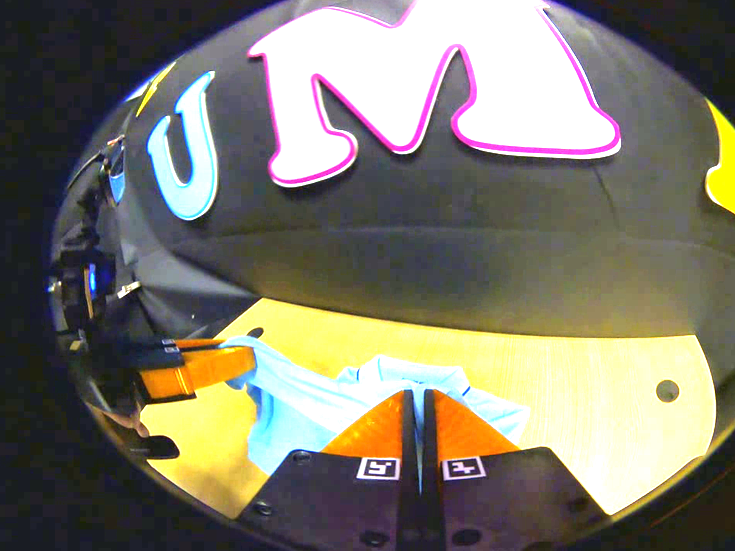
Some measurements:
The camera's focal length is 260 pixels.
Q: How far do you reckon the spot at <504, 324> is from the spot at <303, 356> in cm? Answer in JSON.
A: {"result_cm": 36.7}
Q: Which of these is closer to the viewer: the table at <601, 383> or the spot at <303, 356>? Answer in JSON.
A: {"result": "table at <601, 383>"}
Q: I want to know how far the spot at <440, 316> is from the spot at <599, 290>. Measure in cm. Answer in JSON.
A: {"result_cm": 24.8}
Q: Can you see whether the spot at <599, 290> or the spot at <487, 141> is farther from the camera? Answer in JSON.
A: {"result": "spot at <599, 290>"}
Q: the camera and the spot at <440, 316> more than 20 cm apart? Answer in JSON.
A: {"result": true}
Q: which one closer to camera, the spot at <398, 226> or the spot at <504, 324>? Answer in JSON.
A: {"result": "spot at <398, 226>"}
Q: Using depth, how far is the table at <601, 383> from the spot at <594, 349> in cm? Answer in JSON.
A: {"result_cm": 8.0}
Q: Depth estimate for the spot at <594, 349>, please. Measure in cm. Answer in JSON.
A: {"result_cm": 25.7}
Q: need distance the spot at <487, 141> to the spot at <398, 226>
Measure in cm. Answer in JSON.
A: {"result_cm": 13.7}
